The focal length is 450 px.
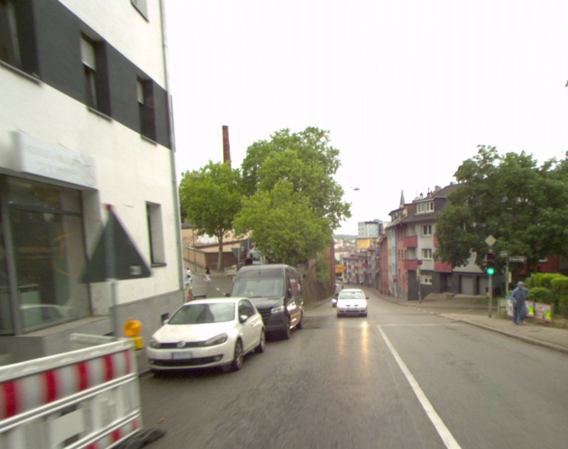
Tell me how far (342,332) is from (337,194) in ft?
131

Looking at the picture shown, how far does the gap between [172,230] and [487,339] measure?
9990 mm

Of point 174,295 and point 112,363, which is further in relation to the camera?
point 174,295

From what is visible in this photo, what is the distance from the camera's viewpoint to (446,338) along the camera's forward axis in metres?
13.2

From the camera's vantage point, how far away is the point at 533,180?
30.5 meters

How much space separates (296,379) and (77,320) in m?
5.10

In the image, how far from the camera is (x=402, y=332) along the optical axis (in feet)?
49.4

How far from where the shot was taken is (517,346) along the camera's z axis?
427 inches

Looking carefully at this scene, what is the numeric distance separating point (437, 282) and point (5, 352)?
148 feet

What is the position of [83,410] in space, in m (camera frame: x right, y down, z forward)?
(-1.69, 1.62, 4.02)

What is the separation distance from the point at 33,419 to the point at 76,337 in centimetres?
590

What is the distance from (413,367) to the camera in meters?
8.56

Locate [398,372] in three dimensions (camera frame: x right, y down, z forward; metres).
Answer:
(2.26, 2.84, 8.19)

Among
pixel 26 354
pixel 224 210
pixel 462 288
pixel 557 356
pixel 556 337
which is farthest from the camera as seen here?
pixel 224 210

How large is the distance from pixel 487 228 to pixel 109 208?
35.1 meters

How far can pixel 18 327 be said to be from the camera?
8296 millimetres

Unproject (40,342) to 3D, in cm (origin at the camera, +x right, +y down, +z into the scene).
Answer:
(-406, 208, 826)

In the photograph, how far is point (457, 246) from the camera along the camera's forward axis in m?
33.4

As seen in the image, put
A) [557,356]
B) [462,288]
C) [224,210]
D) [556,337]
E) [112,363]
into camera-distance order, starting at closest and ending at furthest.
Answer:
[112,363] → [557,356] → [556,337] → [462,288] → [224,210]

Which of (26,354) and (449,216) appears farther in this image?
(449,216)

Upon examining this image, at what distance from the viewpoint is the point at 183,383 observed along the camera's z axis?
857 centimetres

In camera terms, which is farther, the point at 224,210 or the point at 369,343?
the point at 224,210

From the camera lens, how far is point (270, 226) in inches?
1594
